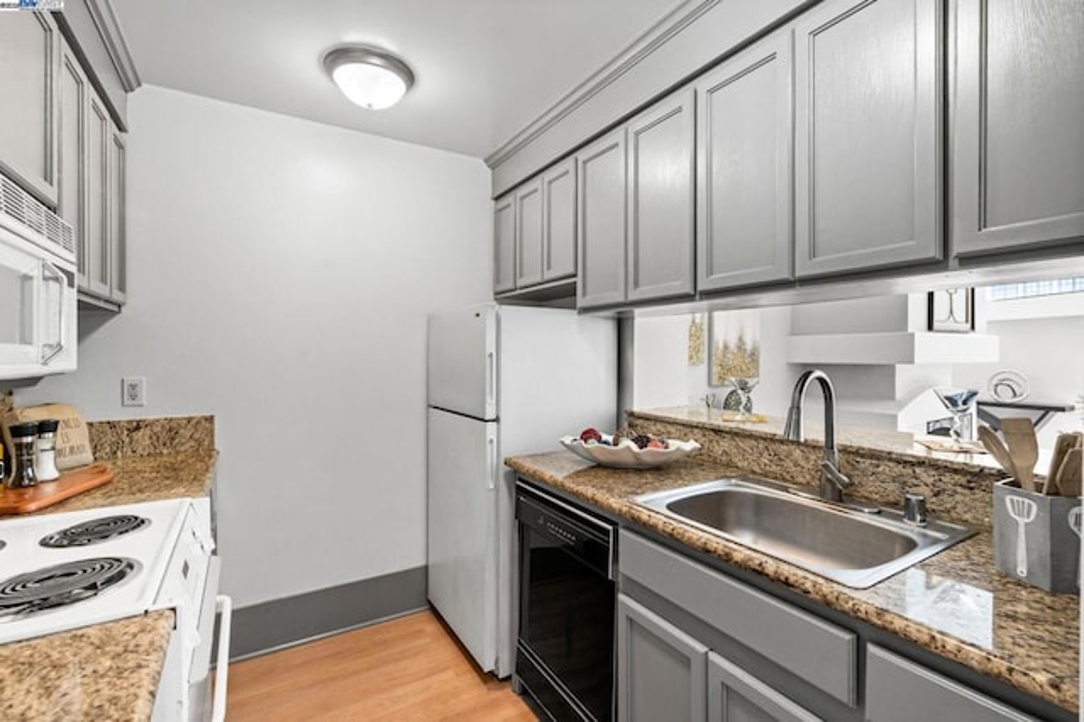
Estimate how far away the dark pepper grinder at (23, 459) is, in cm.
151.0
